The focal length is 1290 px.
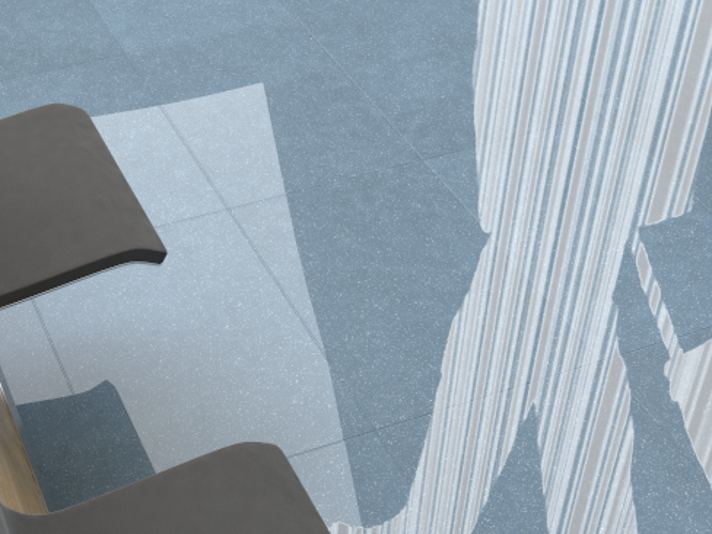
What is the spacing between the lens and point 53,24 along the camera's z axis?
11.6 feet

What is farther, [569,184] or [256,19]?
[256,19]

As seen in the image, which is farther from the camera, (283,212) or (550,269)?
(283,212)

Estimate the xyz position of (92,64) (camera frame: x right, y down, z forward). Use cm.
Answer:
(-69, -53, 337)

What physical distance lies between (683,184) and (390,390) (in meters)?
0.97

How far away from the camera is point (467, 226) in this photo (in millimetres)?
2905

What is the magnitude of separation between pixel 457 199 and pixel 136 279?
76 cm

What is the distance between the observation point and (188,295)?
8.79 ft

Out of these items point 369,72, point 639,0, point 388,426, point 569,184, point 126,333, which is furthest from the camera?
point 369,72

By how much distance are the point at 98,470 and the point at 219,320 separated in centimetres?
46

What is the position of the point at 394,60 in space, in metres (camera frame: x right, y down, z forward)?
(0.10, -0.54, 3.44)

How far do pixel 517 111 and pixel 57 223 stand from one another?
37.0 inches

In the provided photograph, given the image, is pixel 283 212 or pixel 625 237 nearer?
pixel 625 237

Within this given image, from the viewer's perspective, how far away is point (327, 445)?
238 cm

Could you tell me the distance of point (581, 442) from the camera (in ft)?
6.38

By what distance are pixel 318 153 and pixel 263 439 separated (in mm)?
933

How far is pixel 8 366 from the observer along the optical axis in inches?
98.0

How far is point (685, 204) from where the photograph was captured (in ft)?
5.46

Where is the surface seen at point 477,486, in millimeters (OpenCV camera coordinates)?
(186, 339, 2018)

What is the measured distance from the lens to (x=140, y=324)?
260cm

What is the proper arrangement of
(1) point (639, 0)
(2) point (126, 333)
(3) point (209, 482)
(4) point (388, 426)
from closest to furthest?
(1) point (639, 0) → (3) point (209, 482) → (4) point (388, 426) → (2) point (126, 333)

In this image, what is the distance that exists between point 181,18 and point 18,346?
4.46ft

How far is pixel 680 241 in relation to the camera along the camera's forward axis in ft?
9.51
